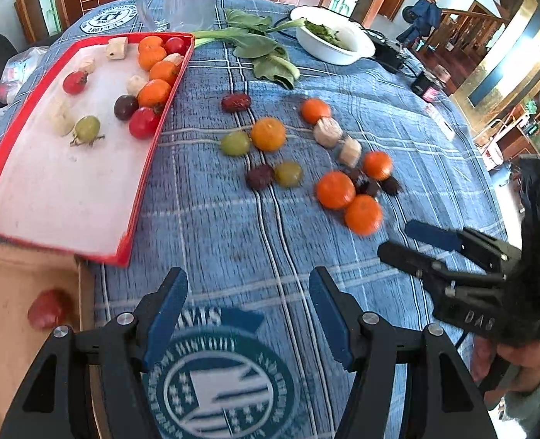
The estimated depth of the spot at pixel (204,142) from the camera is 0.21 m.
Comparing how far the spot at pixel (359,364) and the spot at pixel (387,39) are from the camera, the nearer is the spot at pixel (359,364).
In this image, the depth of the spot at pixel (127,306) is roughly 0.15 m.
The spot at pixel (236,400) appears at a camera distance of 0.14 m.
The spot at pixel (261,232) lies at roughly 0.20 m from the camera.
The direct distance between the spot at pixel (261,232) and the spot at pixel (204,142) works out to 0.10 m.
